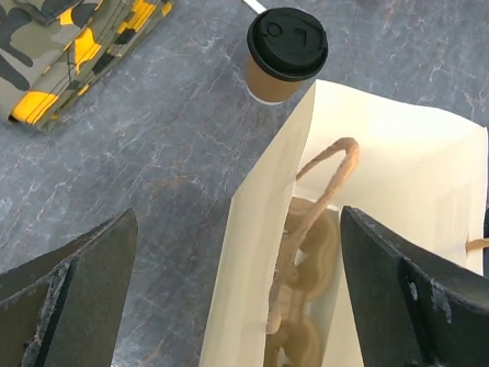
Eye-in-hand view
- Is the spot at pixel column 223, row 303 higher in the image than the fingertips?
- No.
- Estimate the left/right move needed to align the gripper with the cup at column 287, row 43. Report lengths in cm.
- From here, 5 centimeters to the right.
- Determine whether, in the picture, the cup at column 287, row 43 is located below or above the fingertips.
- The cup at column 287, row 43 appears above the fingertips in the picture.
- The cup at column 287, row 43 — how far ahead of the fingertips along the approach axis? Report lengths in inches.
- Approx. 12 inches.
